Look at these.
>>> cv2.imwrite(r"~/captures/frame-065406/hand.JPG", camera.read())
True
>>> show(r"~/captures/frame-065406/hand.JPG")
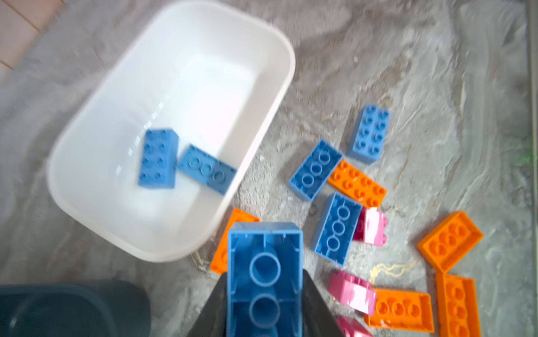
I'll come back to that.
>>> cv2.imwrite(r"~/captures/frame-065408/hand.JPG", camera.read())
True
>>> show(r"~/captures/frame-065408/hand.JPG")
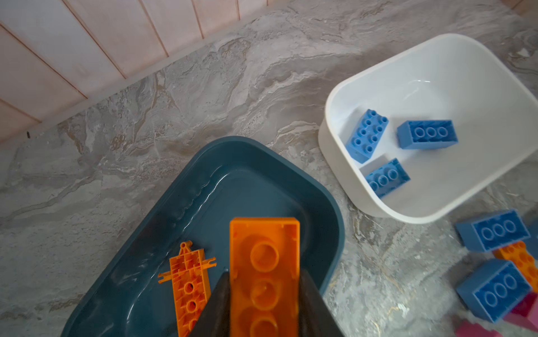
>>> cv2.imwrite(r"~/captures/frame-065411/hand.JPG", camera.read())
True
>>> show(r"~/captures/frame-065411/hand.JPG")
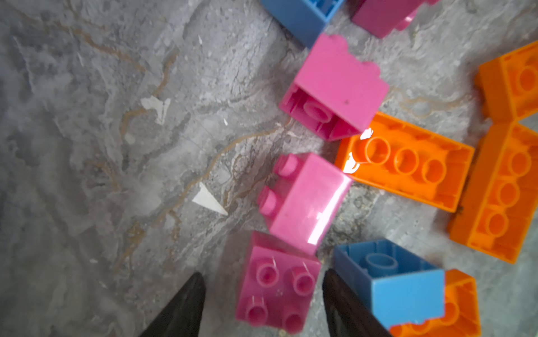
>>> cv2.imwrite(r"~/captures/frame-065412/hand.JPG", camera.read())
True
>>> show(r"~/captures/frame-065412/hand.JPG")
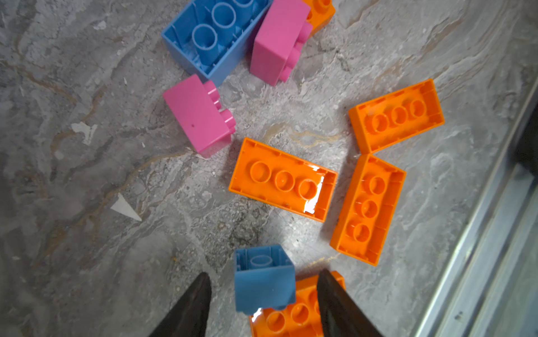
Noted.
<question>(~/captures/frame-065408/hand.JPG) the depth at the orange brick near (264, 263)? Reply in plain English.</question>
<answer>Depth: 8.4 cm.</answer>
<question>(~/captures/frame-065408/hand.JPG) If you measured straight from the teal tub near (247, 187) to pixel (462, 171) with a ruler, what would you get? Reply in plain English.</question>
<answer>That's roughly 27.5 cm.</answer>
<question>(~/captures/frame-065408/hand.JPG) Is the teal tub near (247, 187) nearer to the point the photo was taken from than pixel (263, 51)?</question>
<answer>Yes</answer>
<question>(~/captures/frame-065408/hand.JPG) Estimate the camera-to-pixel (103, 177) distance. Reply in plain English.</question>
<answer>Pixel (103, 177) sits about 24.6 cm away.</answer>
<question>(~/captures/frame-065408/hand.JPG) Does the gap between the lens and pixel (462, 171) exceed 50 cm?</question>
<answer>No</answer>
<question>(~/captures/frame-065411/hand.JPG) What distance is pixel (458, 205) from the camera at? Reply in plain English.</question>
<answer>Roughly 10.7 cm from the viewpoint.</answer>
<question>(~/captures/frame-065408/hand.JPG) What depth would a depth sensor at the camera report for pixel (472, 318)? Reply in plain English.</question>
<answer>It's about 21.8 cm away.</answer>
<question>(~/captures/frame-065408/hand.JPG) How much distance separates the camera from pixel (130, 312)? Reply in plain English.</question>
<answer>I'd estimate 20.1 cm.</answer>
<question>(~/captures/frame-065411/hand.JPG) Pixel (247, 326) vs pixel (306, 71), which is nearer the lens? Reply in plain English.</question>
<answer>Should be pixel (306, 71).</answer>
